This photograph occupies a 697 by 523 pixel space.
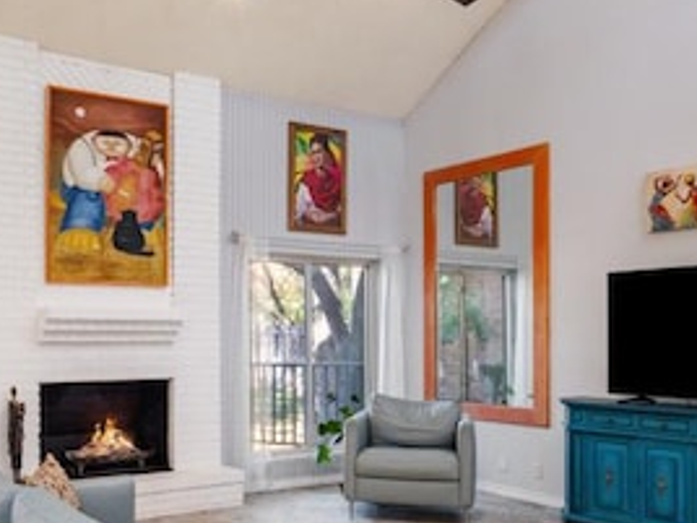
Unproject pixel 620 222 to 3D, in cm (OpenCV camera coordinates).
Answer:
(182, -24, 589)

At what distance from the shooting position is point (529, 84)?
6.52m

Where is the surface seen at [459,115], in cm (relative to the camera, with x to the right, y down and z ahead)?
(87, -119, 705)

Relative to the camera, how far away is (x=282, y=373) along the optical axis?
682 cm

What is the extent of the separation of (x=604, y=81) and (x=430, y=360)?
257 cm

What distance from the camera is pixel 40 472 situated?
2.97m

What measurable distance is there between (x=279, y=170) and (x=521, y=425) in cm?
280

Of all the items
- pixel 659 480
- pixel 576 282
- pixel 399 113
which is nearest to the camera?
pixel 659 480

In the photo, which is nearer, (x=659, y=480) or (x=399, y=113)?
(x=659, y=480)

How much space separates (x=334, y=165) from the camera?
7068mm

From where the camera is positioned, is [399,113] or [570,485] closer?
[570,485]

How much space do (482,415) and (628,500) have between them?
1594 mm

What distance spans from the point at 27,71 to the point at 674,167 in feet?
14.2

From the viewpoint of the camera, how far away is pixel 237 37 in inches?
240

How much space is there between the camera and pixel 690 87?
5.58m

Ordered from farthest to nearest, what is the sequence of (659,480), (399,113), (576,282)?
1. (399,113)
2. (576,282)
3. (659,480)

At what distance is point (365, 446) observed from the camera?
5.77 metres

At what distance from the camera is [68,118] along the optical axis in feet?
18.2

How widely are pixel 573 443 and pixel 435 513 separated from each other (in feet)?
3.45

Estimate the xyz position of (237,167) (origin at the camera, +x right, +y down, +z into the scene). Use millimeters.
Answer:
(-913, -740, 6488)

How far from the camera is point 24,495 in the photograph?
2230mm

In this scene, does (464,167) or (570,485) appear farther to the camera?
(464,167)

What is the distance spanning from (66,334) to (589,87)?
13.3 ft
